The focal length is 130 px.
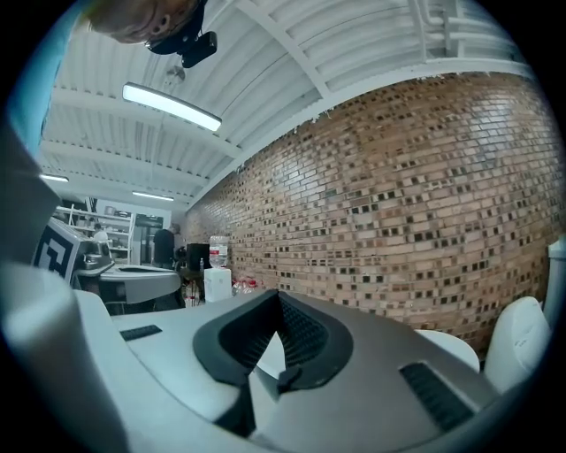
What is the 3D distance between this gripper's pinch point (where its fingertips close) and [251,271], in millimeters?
1606

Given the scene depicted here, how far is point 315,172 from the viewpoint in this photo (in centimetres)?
116.2

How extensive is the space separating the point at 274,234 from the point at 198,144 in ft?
7.134

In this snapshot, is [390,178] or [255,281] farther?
[255,281]

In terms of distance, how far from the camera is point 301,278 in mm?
1128

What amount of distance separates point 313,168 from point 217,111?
1573 millimetres

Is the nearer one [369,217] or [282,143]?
[369,217]

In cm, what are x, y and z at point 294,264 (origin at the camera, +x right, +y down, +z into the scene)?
(11.8, 40.4, 119.2)

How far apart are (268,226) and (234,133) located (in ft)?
5.468

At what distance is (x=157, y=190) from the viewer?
334.1 centimetres

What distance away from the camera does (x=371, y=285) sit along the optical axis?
2.491 ft

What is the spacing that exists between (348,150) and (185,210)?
5302 millimetres

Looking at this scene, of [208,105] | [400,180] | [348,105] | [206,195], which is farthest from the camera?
[206,195]

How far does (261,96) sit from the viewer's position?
1308mm

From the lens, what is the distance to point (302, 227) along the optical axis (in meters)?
1.182

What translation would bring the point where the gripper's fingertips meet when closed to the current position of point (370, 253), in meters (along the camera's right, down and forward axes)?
(0.620, 0.168, 0.694)

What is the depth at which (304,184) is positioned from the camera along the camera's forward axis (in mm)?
1221

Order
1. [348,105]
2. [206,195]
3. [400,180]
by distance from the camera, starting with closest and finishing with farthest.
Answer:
[400,180], [348,105], [206,195]

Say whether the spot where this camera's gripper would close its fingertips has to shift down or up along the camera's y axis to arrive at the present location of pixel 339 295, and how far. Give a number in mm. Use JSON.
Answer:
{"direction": "down", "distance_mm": 516}

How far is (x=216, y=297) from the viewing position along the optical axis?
1480 mm

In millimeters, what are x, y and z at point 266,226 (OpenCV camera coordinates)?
(-163, 55, 1484)

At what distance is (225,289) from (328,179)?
70.72 inches

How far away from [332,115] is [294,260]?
147.9cm

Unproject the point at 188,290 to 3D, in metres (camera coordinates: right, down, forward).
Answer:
(-1.830, 1.379, 2.164)

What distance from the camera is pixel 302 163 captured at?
4.159ft

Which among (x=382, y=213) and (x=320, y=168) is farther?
(x=320, y=168)

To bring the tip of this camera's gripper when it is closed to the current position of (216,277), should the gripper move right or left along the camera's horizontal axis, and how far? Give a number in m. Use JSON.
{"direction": "left", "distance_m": 0.831}
